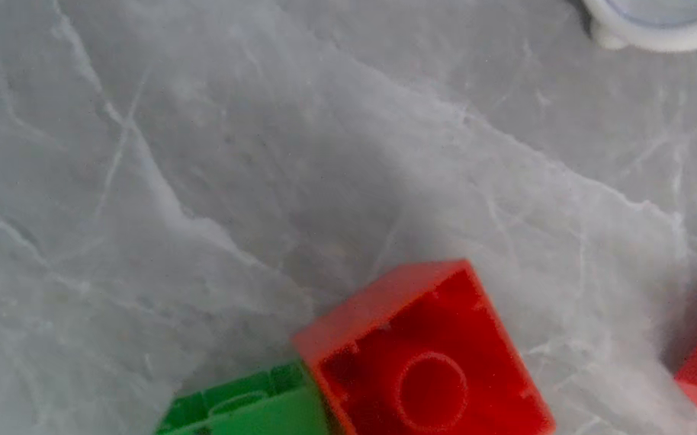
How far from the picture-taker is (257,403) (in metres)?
0.091

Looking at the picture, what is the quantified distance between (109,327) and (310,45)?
81 millimetres

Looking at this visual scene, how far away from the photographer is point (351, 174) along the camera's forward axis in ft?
0.425

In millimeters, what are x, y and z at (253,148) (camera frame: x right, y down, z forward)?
(-24, -15, 126)

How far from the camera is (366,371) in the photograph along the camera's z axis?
9.5 centimetres

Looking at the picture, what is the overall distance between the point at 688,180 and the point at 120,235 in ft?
0.492

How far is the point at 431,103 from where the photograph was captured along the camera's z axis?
13.6 cm

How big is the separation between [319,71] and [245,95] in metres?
0.020

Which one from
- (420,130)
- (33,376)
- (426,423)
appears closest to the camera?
(426,423)

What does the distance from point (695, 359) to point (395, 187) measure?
0.290 ft

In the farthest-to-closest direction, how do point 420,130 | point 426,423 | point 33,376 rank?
1. point 420,130
2. point 33,376
3. point 426,423

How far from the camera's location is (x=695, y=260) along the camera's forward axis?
14.5cm

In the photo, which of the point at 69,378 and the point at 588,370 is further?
the point at 588,370

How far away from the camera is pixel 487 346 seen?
0.099 metres

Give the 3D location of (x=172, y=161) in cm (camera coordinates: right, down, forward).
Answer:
(-4.3, -1.2, 12.2)

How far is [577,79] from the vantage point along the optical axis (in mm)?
144

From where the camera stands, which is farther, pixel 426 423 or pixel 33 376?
pixel 33 376

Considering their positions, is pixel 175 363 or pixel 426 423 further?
pixel 175 363

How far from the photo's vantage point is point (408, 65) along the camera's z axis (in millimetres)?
136

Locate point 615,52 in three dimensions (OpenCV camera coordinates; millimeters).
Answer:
(72, -41, 148)

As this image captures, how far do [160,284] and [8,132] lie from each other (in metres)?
0.048

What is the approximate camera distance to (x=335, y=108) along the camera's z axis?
5.15 inches

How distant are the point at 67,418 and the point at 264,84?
0.087 m
